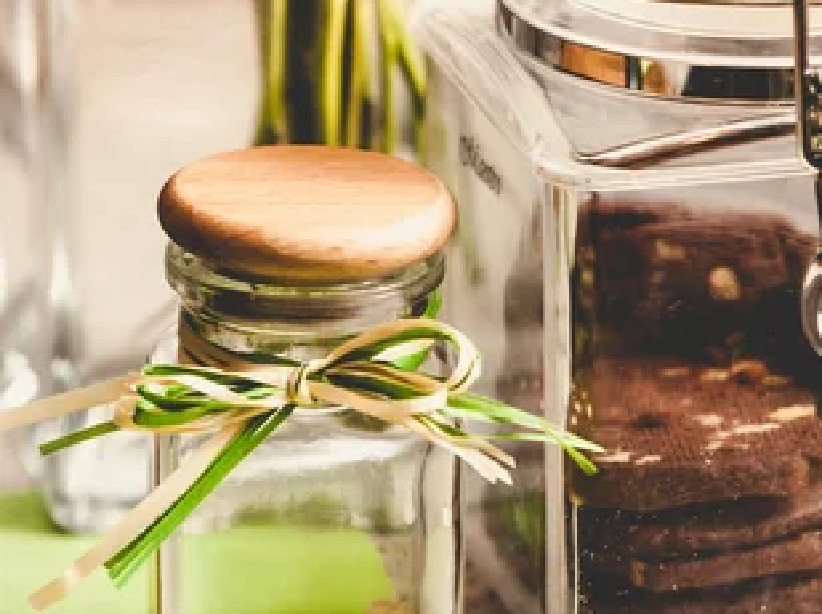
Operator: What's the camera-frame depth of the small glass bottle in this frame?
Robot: That's 697 millimeters.
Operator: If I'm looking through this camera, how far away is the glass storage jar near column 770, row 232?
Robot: Close to 686 millimeters.
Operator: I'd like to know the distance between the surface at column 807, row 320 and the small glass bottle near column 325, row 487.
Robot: roughly 96 millimeters
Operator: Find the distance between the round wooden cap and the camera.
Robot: Approximately 667 millimeters.
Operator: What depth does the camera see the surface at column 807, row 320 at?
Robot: About 682 millimeters from the camera.
